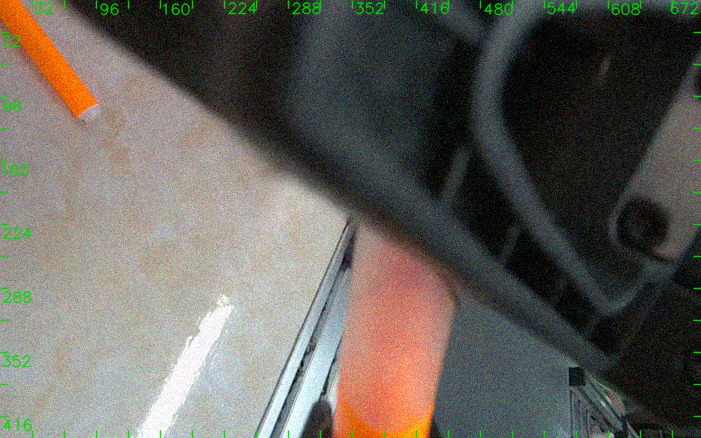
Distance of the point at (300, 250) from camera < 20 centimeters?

no

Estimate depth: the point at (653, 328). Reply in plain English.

Somewhere near 6.9 centimeters.

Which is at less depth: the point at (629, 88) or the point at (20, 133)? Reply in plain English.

The point at (629, 88) is closer to the camera.

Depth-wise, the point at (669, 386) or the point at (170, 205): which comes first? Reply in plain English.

It's the point at (669, 386).

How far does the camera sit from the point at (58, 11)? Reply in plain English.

29.6 centimeters from the camera.

